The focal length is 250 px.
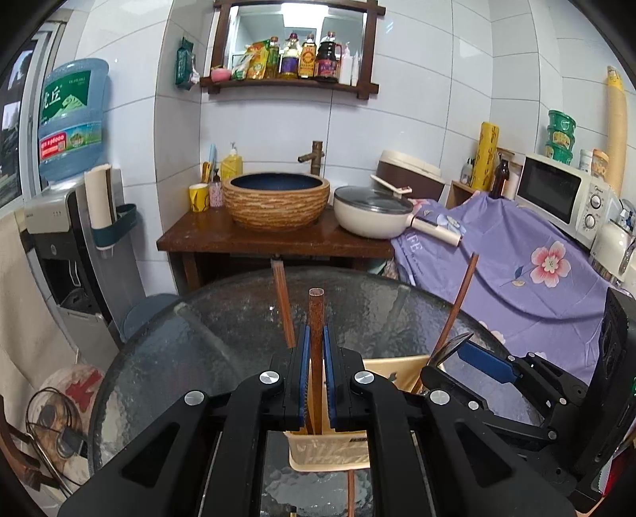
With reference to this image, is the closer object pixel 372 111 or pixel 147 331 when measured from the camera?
pixel 147 331

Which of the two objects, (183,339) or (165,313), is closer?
(183,339)

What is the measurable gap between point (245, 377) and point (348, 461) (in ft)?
0.66

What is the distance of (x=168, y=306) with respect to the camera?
0.44m

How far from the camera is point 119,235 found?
0.54 meters

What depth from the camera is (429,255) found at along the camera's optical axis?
75.7 cm

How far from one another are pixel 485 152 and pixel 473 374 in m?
1.05

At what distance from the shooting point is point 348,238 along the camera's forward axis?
800mm

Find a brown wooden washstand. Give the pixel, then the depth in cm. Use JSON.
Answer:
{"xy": [278, 240], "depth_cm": 73.8}

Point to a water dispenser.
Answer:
(71,131)

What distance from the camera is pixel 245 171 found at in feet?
3.39

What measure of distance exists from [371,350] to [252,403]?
0.38 meters

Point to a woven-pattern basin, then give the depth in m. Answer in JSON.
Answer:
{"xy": [276, 201], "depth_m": 0.692}

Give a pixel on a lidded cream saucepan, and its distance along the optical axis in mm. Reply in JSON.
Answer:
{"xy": [371, 212], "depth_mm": 719}

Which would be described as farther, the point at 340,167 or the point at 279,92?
the point at 340,167

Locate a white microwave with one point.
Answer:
(564, 195)

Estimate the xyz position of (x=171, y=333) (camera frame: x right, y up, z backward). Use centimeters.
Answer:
(-27.1, -12.2, -38.1)

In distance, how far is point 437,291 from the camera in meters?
0.72

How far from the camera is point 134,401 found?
249 mm

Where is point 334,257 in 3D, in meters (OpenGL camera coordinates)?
(0.054, 0.033, -0.828)

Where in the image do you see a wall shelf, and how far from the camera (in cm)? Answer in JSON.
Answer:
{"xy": [289, 81], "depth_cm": 76.0}

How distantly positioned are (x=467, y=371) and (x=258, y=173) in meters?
0.97

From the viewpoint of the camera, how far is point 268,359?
371mm
